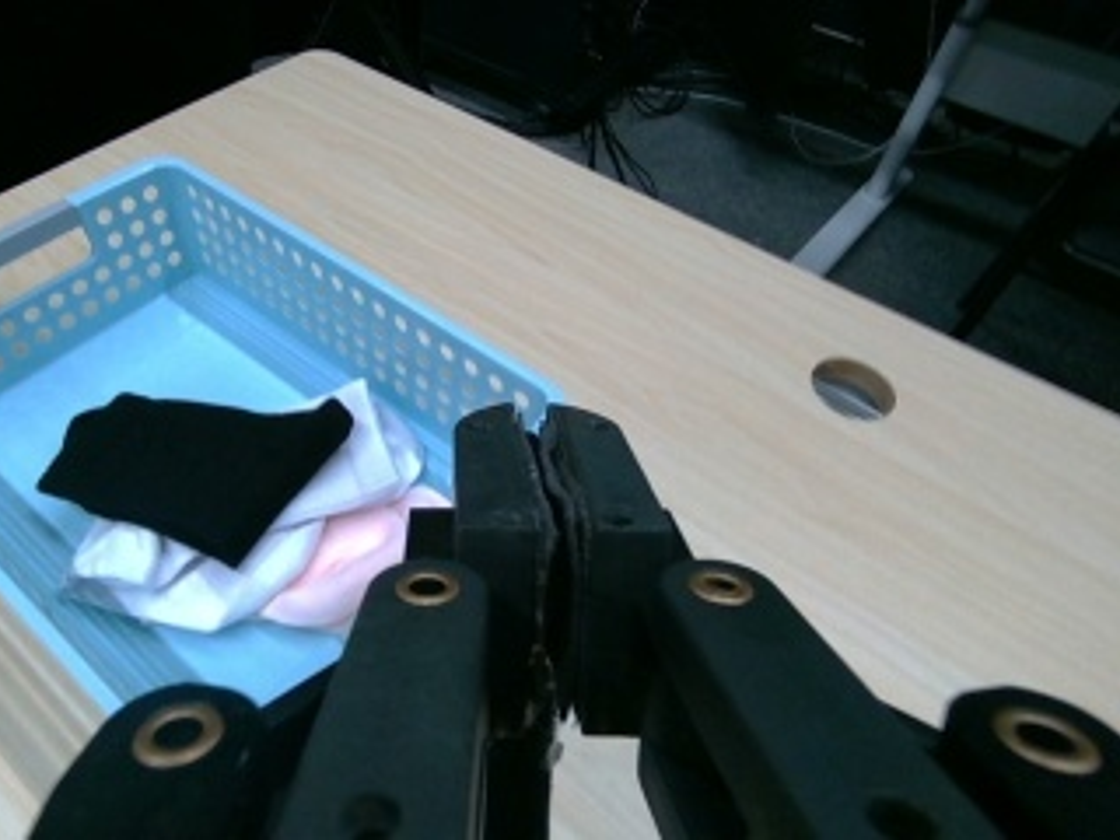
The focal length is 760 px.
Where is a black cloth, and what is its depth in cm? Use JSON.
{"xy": [183, 467], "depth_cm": 35.8}
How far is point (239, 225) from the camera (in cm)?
42.5
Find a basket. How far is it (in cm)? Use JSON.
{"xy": [204, 306], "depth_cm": 47.5}
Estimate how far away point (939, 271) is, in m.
1.500
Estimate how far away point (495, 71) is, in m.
1.794
